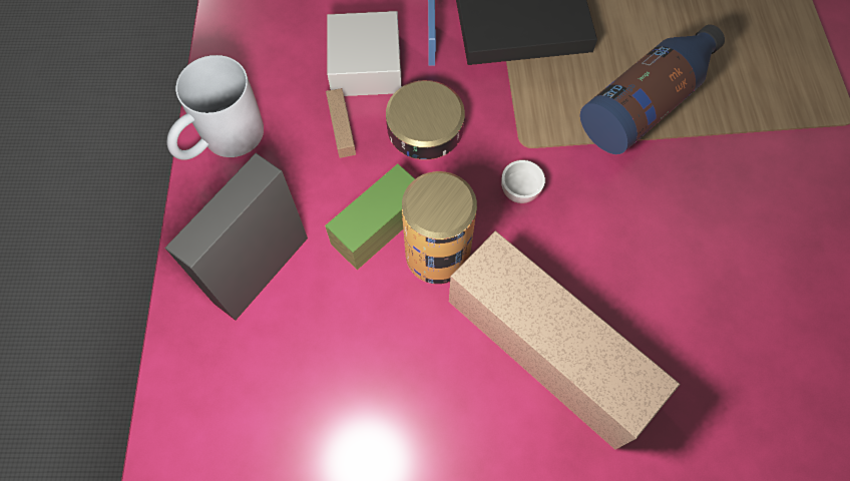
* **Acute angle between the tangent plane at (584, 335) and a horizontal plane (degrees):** 0 deg
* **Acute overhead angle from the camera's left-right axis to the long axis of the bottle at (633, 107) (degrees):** 42 deg
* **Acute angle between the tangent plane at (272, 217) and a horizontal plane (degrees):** 90 deg
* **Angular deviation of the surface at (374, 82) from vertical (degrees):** 0 deg
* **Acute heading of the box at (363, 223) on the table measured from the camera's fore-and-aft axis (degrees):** 46 deg
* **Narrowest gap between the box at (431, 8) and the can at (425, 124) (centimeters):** 4.3 centimeters
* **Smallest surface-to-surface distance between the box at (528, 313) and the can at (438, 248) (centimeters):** 0.9 centimeters
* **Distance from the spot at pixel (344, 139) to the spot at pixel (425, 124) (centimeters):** 8.9 centimeters
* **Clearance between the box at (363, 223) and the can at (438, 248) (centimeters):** 1.3 centimeters
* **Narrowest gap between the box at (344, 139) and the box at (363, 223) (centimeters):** 6.1 centimeters
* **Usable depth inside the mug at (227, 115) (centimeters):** 8.4 centimeters
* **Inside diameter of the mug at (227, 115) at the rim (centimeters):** 6.9 centimeters
